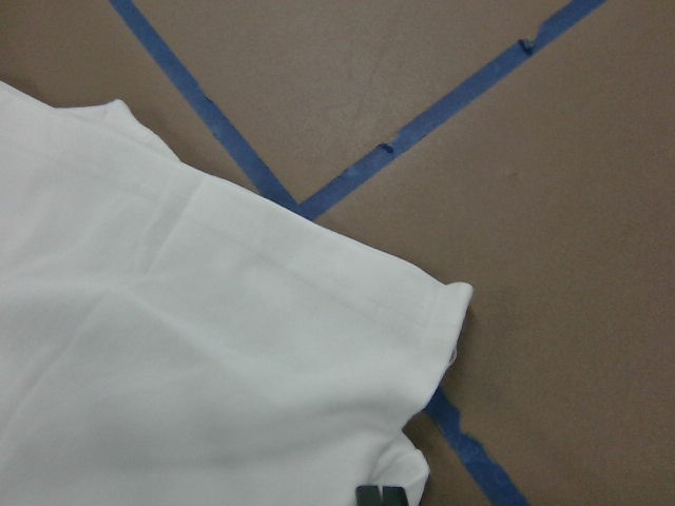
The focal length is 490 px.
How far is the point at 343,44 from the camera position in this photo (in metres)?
0.23

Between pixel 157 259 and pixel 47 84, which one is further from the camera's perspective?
pixel 47 84

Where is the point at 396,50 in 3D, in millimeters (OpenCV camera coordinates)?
(26, -92, 223)

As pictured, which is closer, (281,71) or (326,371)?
(326,371)

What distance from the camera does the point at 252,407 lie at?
175 millimetres

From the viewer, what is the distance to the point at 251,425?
175 millimetres

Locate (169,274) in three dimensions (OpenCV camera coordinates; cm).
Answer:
(-7.0, 1.0, 20.1)

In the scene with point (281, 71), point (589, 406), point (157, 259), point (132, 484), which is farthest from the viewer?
point (281, 71)

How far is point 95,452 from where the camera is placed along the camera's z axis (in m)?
0.18

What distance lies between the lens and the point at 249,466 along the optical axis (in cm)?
17.6

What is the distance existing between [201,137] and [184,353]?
0.327 ft

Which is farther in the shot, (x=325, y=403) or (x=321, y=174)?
(x=321, y=174)

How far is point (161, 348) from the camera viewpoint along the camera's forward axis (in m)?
0.19

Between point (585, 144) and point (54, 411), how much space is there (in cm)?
23.2

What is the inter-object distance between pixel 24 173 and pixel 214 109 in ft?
0.33

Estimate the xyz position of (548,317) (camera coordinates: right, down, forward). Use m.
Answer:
(0.074, 0.023, 0.171)

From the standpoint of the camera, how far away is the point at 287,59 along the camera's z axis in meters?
0.23

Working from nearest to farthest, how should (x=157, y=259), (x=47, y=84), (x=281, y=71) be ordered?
(x=157, y=259) → (x=281, y=71) → (x=47, y=84)

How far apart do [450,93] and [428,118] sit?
0.051 feet

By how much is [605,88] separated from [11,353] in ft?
0.87

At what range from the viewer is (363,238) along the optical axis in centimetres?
19.2

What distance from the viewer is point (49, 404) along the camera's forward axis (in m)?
0.19

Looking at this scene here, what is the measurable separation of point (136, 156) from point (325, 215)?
0.315ft
